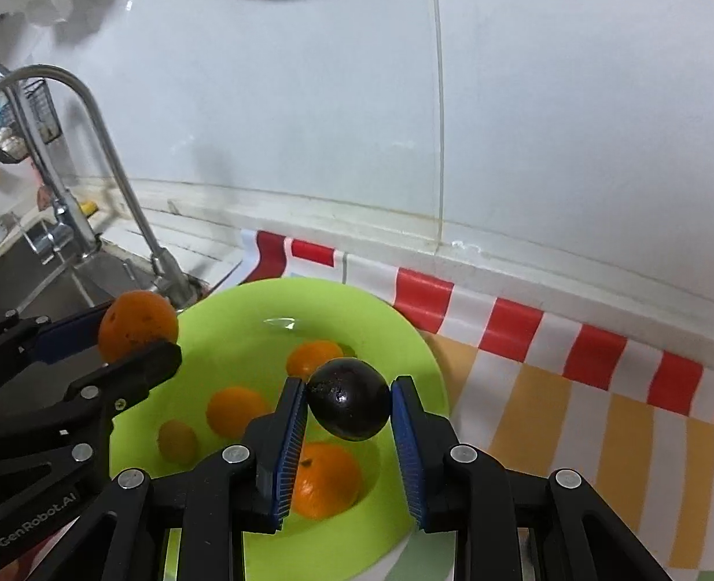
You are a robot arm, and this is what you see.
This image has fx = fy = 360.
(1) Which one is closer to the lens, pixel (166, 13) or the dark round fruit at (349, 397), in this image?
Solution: The dark round fruit at (349, 397)
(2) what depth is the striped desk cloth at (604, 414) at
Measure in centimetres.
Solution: 17.9 cm
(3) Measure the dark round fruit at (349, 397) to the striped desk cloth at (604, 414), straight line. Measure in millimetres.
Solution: 181 mm
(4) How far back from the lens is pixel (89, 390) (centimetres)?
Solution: 9.8 cm
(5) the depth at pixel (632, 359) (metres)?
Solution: 0.189 m
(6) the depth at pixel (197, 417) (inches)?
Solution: 8.2 in
